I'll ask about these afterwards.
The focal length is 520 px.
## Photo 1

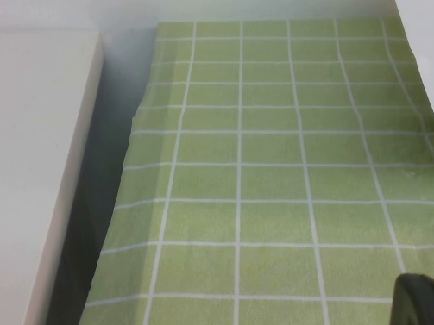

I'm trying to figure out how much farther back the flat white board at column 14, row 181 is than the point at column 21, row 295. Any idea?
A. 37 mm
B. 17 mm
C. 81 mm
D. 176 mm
C
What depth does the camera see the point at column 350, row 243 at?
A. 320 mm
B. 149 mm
A
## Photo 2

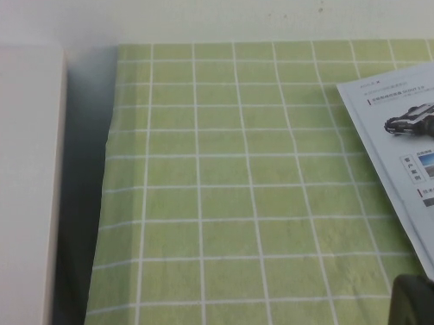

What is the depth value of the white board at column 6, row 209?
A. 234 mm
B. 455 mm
B
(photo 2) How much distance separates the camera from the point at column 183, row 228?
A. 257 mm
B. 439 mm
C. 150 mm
B
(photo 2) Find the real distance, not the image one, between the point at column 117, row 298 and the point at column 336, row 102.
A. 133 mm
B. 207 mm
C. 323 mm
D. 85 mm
C
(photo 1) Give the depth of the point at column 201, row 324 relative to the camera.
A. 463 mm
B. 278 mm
B
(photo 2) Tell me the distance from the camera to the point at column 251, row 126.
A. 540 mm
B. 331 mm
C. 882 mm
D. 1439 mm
A
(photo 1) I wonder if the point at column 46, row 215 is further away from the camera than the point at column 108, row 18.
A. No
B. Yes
A
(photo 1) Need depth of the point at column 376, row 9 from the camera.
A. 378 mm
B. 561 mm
B
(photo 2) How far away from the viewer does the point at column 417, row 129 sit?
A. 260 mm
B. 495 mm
B
